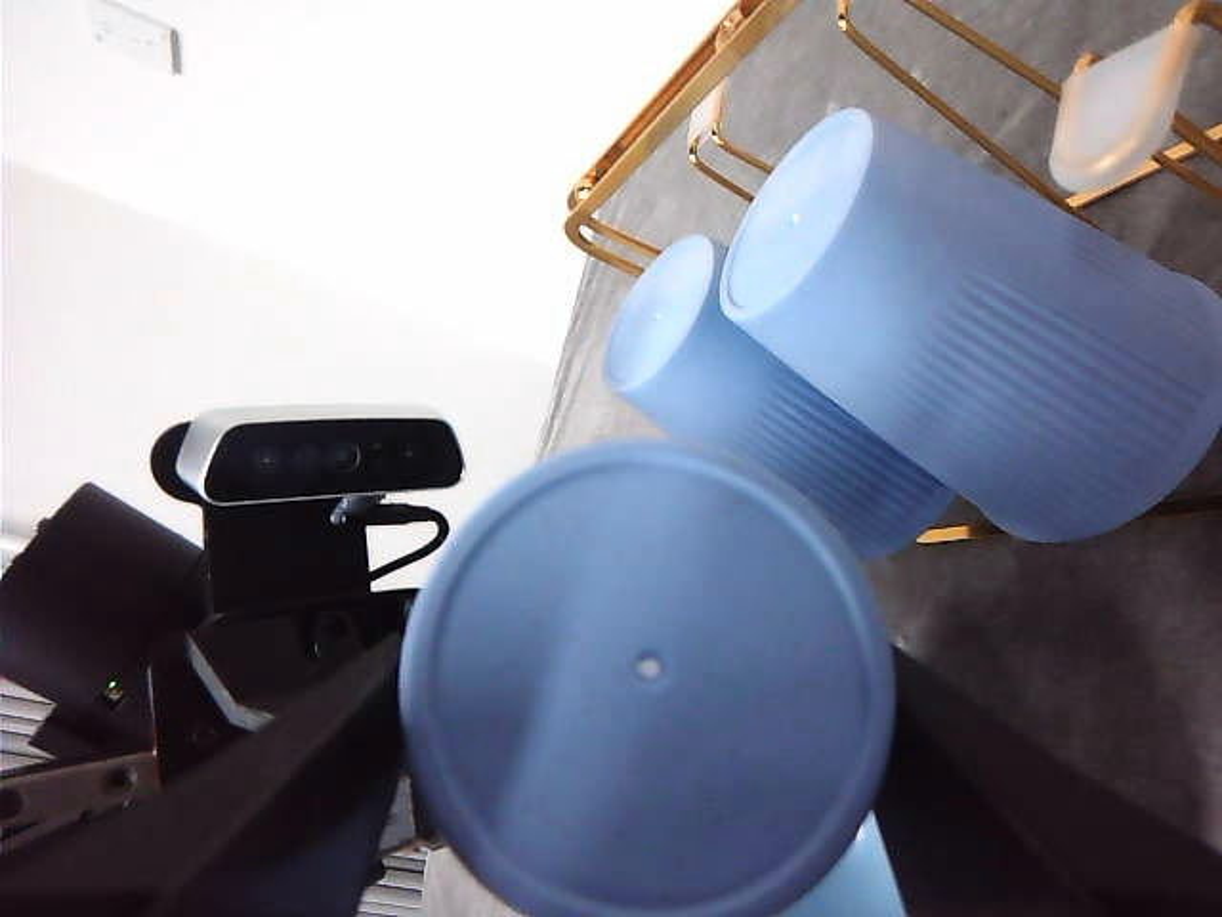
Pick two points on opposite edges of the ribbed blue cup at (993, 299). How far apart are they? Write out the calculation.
True span ≈ 6.9 cm
Opposite edges: (910, 457), (1045, 202)
Span in pixels = √((1045 − 910)² + (457 − 202)²) = 289 px
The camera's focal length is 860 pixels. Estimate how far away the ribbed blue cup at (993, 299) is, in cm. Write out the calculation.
Distance from the camera = focal length × true span ÷ span in pixels = 860 × 6.9 ÷ 289 = 20.5 cm
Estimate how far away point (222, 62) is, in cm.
89.4
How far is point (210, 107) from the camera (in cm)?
94.6
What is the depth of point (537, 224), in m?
1.034
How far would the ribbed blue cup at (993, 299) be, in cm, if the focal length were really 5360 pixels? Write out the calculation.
Distance from the camera = focal length × true span ÷ span in pixels = 5360 × 6.9 ÷ 289 = 128.0 cm
